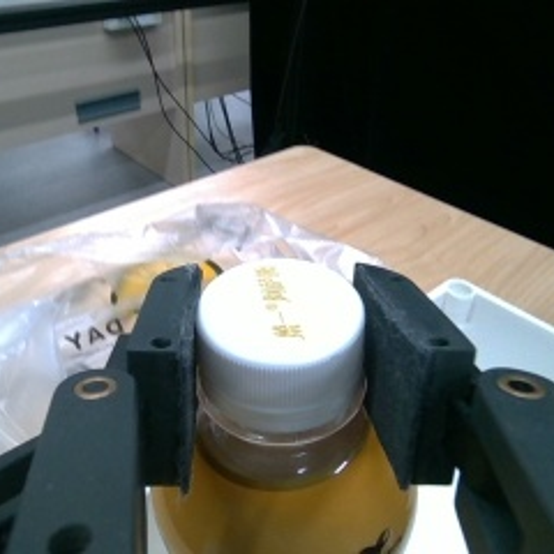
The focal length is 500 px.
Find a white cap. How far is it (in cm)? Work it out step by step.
Pixel: (280, 315)
Edges: (199, 346), (361, 346)
Apparent span = 361 − 199 = 162 px
Actual span ≈ 2.7 cm
Depth = focal length × actual span ÷ apparent span = 500 × 2.7 ÷ 162 = 8.3 cm
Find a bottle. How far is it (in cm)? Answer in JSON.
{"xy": [296, 490], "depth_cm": 8.5}
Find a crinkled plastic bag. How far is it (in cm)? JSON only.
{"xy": [21, 317], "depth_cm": 33.0}
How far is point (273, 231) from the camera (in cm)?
38.3
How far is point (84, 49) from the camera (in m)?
1.400
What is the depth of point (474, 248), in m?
0.504
